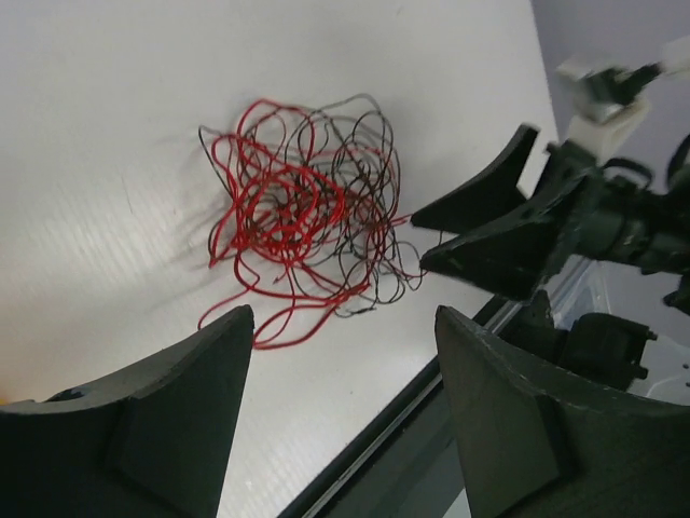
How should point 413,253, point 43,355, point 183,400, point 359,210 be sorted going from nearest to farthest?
1. point 183,400
2. point 43,355
3. point 359,210
4. point 413,253

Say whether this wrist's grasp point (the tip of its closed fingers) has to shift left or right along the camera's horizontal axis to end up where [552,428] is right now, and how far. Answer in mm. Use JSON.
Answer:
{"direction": "right", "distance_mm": 34}

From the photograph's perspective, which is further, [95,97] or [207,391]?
[95,97]

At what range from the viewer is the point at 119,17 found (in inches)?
10.40

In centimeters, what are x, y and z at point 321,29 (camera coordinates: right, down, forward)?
(-1.9, -20.6, 36.1)

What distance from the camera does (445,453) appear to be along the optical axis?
47.5cm

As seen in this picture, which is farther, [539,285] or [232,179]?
[232,179]

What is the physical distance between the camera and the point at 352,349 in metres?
0.39

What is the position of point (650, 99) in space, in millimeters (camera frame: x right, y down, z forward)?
(429, -237, 580)

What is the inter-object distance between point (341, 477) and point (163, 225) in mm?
273

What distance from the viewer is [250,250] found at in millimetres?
326

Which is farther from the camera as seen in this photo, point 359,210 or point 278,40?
point 359,210

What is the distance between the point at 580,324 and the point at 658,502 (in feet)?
1.66

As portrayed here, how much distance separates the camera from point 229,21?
0.31 metres

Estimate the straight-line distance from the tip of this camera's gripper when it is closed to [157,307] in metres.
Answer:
0.18

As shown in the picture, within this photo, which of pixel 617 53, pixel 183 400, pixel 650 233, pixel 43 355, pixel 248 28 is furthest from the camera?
pixel 617 53

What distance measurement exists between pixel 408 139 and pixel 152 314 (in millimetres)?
293

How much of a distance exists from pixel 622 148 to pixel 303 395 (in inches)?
23.89

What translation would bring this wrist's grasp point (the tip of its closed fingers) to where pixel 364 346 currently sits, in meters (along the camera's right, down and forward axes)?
(0.022, 0.056, 0.252)

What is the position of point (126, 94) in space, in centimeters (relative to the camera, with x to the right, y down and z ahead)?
(-13.9, -11.2, 26.9)

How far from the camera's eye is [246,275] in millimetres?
324

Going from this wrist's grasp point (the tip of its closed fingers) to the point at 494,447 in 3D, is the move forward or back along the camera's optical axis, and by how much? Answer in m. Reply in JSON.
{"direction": "back", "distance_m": 0.058}

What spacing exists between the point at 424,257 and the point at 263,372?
0.505 feet

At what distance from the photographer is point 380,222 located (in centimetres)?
40.2

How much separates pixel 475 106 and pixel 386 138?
0.17m

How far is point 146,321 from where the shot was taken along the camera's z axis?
28.0 centimetres

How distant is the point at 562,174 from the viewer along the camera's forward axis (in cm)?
26.5
